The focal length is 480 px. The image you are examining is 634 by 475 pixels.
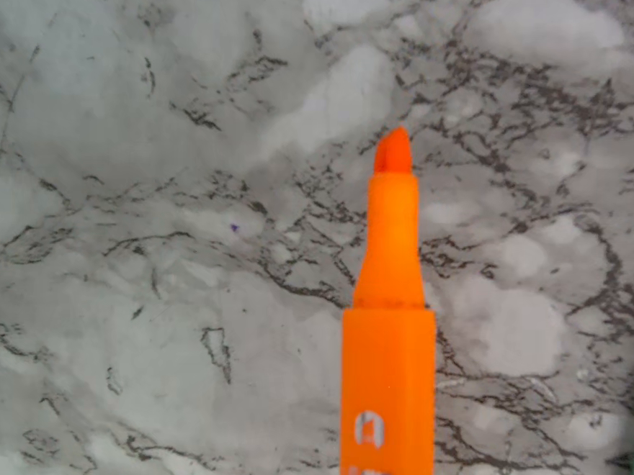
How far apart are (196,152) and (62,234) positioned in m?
0.051

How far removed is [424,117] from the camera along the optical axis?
0.123m

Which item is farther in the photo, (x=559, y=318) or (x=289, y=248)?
(x=289, y=248)

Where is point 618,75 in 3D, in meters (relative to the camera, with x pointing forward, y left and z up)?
(0.108, -0.069, 0.034)

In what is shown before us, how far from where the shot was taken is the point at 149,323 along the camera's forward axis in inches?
5.88

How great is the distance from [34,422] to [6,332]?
2.9 centimetres

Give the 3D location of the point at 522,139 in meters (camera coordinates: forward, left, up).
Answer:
(0.115, -0.050, 0.022)

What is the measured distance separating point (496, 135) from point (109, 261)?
116mm

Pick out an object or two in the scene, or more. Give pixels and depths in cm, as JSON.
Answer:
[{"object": "marble", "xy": [43, 242], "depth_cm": 16.3}]

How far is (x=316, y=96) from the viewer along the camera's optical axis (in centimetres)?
13.3

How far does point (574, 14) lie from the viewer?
0.368 ft

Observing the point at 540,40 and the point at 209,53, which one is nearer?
the point at 540,40

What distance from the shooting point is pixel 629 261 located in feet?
0.345

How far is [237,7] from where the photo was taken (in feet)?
0.464

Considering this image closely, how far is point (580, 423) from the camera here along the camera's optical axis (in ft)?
0.351

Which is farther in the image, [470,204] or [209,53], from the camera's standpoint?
[209,53]

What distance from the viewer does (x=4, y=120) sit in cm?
16.8

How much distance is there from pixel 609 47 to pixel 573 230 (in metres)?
0.039
